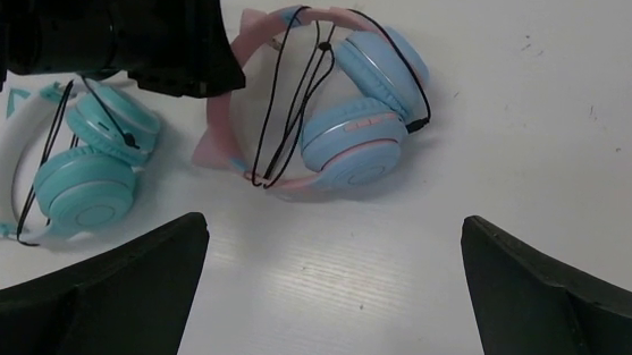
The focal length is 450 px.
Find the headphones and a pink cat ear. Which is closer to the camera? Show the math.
Headphones: at (83, 191), depth ≈ 38.5 cm
Pink cat ear: at (250, 17), depth ≈ 47.3 cm
Depths: 38.5 < 47.3
Answer: headphones
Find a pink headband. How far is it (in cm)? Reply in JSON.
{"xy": [219, 151], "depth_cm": 42.3}
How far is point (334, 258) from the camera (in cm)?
38.7
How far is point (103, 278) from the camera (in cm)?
8.9
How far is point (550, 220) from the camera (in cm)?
36.0
